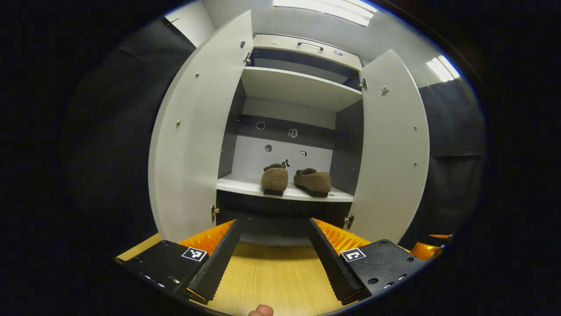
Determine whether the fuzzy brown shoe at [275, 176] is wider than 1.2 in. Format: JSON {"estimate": true}
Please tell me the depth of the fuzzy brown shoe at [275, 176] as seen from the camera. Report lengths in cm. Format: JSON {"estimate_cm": 36.1}
